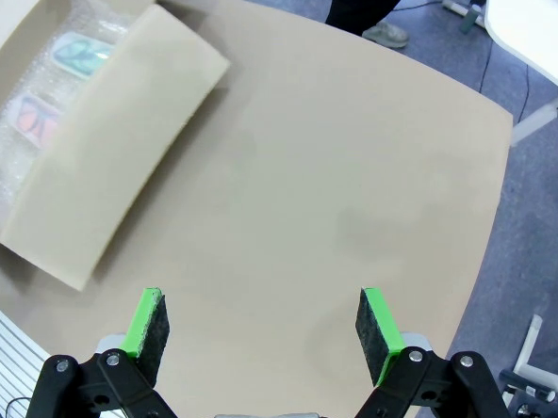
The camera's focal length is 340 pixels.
Between pixel x=256, y=210 and pixel x=380, y=42, which is nearer the lens? Return JSON. Answer: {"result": "pixel x=256, y=210"}
Between pixel x=154, y=118 and pixel x=232, y=88, which is nearer the lens? Return JSON. Answer: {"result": "pixel x=154, y=118"}
Let me check the distance from pixel x=256, y=210 to pixel x=232, y=88. Use centimeters. Return JSON. Answer: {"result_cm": 16.8}
What's the depth to pixel x=32, y=131? Use centimeters. Return JSON. Answer: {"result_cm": 39.2}
Could you estimate how far pixel x=189, y=224 is from the camera? Use centimeters. Return JSON. Answer: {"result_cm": 40.1}
camera to pixel x=196, y=265 distance pls
Use centimeters. Return JSON. Answer: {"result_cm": 39.3}
How far do you reckon pixel x=189, y=224 is from pixel x=196, y=265? Use centimeters. Return JSON. Answer: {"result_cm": 4.9}
